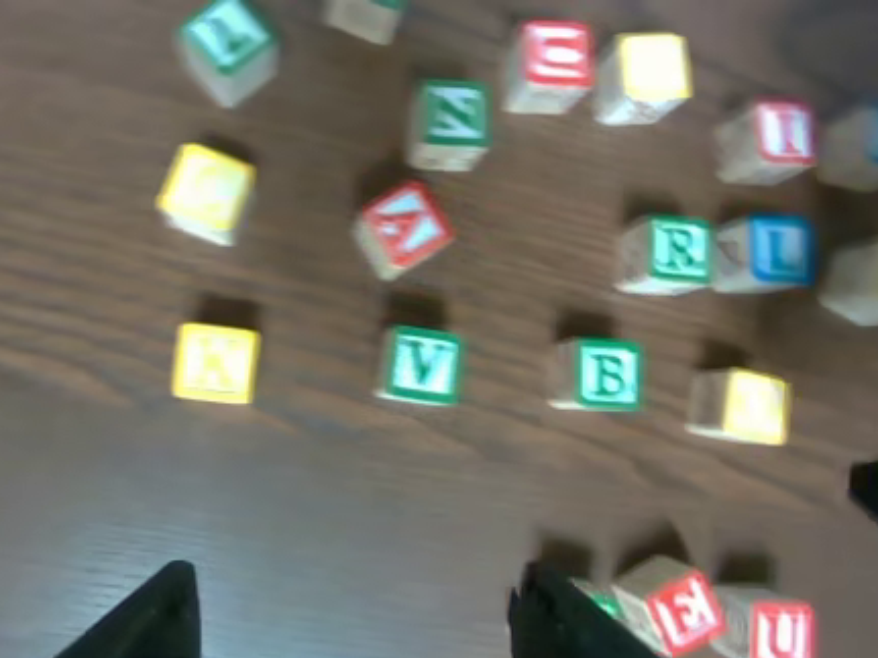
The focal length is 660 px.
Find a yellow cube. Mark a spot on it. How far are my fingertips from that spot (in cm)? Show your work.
Where the fingertips would meet: at (344, 601), depth ≈ 9.5 cm
Yellow cube: at (204, 196), depth ≈ 27.1 cm
Forward = object depth - fingertip depth = 27.1 - 9.5 = 17.6 cm
Right of the fingertips ≈ -5.9 cm
Down from the fingertips ≈ -10.4 cm
Distance = √(forward² + right² + down²) = √(17.6² + (-5.9)² + (-10.4)²) = 21.3 cm
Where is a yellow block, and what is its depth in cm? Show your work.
Location: (216, 349)
Edges: (177, 359), (256, 368)
Apparent span = √((256 - 177)² + (368 - 359)²) = 80 px
Physical span ≈ 3.2 cm
Distance from the camera = focal length · physical span / apparent span = 660 · 3.2 / 80 = 26.4 cm
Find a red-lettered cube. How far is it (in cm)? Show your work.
Location: (546, 64)
Edges: (506, 67), (591, 67)
Apparent span = 591 - 506 = 85 px
Physical span ≈ 3.8 cm
Distance from the camera = focal length · physical span / apparent span = 660 · 3.8 / 85 = 29.5 cm
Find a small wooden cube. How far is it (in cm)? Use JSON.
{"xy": [227, 41], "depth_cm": 27.6}
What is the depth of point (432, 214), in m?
0.284
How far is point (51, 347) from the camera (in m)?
0.288
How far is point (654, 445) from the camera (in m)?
0.325
